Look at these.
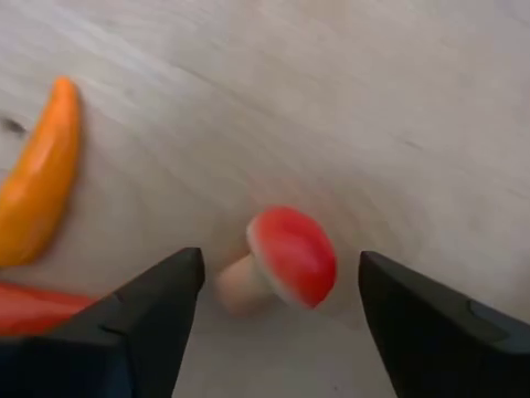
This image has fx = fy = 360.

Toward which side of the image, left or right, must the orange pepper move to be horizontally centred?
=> right
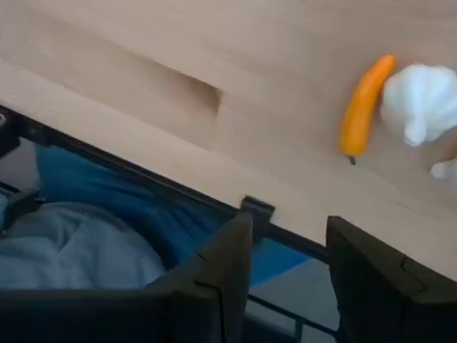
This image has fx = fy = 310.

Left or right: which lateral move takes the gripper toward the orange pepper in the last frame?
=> right
